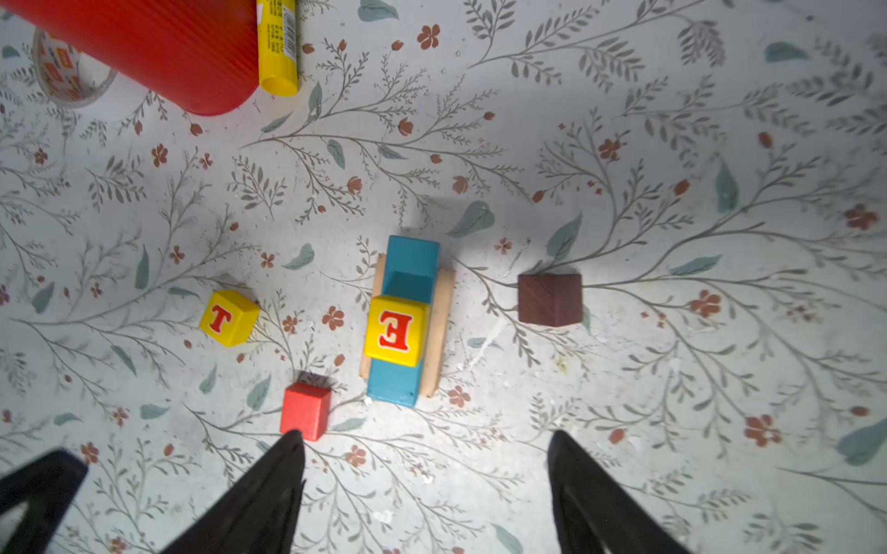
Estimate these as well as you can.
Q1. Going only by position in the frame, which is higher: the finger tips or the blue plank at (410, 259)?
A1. the blue plank at (410, 259)

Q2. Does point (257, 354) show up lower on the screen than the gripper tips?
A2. no

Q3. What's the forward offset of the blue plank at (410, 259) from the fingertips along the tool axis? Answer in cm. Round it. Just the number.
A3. 10

